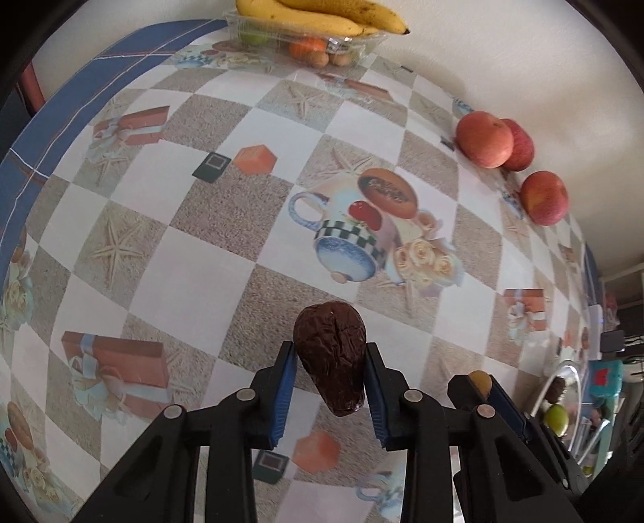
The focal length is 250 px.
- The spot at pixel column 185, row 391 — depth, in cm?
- 11.9 cm
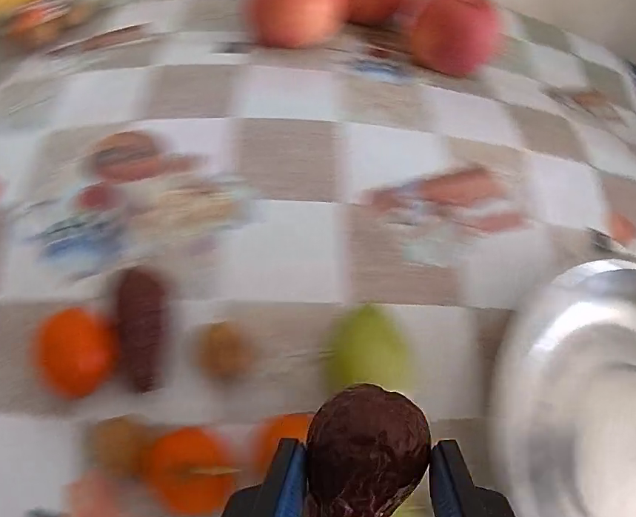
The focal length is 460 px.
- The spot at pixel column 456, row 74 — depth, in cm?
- 34.2 cm
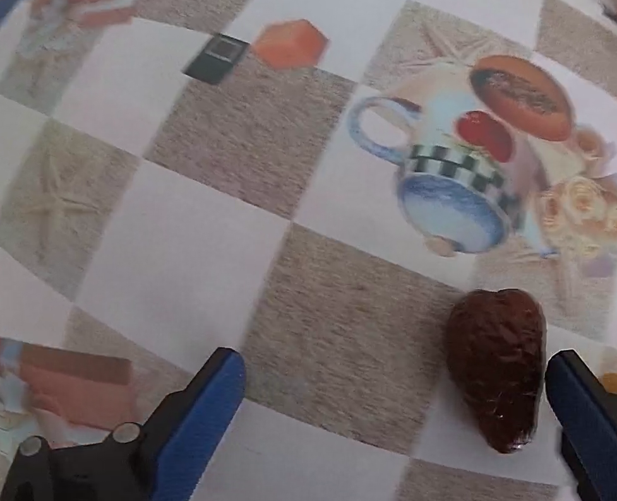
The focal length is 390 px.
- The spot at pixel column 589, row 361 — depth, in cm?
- 12.0 cm
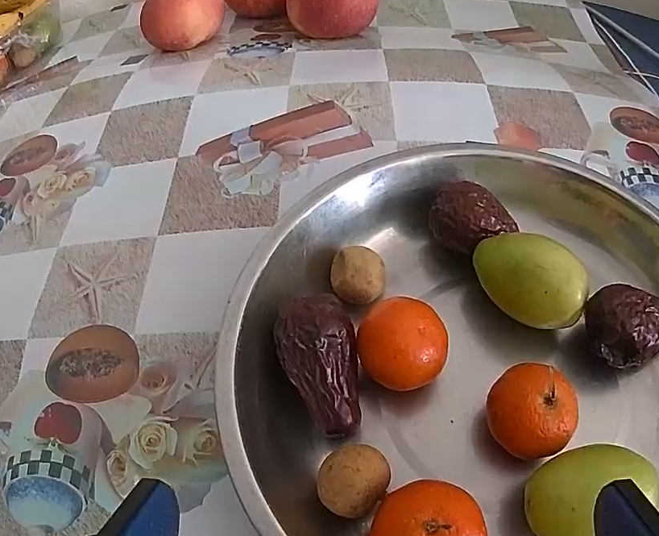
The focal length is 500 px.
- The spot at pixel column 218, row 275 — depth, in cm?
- 24.2 cm
